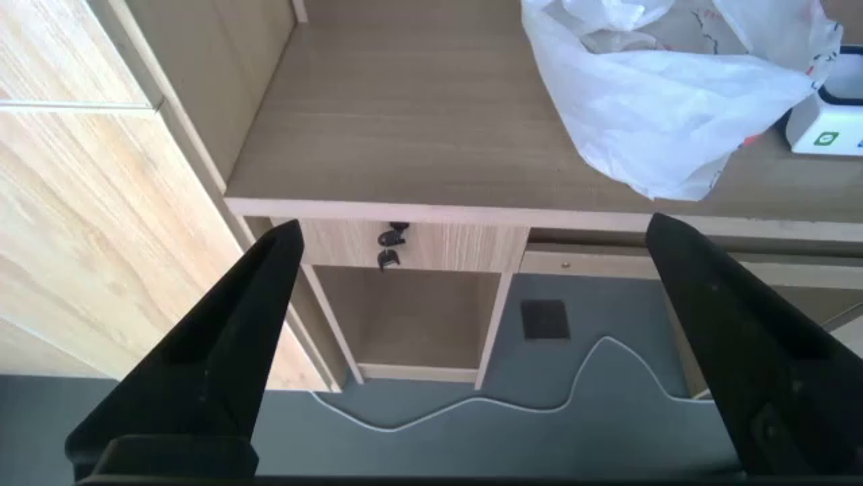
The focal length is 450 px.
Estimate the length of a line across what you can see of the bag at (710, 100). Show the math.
True size ~ 27.8 cm
Endpoints: (553, 100), (815, 100)
Size in pixels = 815 - 553 = 262 px
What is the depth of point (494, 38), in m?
0.617
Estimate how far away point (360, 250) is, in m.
0.532
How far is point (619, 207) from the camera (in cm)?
45.2
